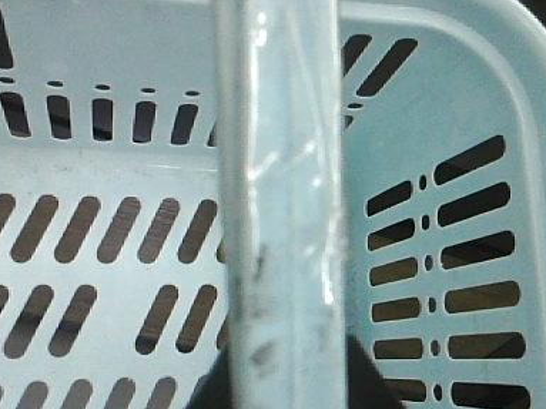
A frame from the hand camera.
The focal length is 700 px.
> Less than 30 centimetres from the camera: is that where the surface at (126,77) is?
Yes
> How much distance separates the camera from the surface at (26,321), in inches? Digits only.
11.8
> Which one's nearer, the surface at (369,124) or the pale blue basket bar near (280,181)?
pale blue basket bar near (280,181)
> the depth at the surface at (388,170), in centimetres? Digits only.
29.8
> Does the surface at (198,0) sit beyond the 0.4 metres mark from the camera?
No
